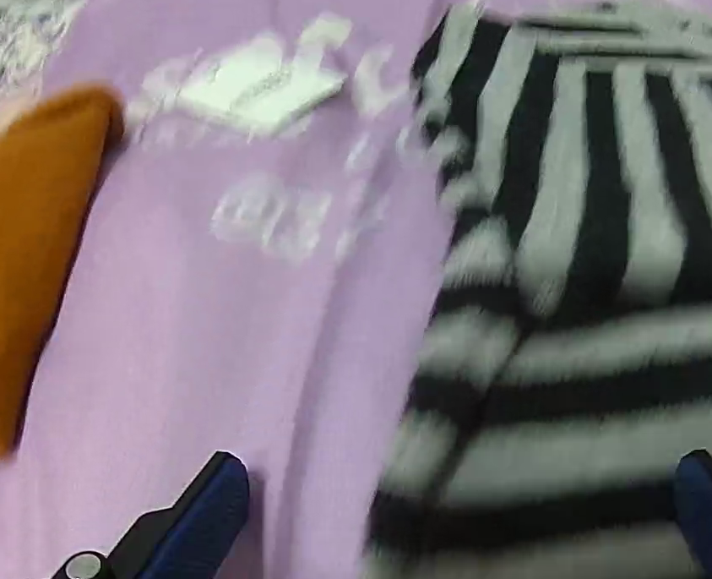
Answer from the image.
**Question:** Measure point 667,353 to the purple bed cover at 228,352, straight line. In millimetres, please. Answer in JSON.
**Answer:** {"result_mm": 117}

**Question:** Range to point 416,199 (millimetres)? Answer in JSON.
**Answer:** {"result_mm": 179}

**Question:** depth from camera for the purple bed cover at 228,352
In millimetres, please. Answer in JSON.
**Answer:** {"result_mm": 144}

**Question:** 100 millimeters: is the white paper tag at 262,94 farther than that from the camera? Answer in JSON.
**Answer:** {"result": true}

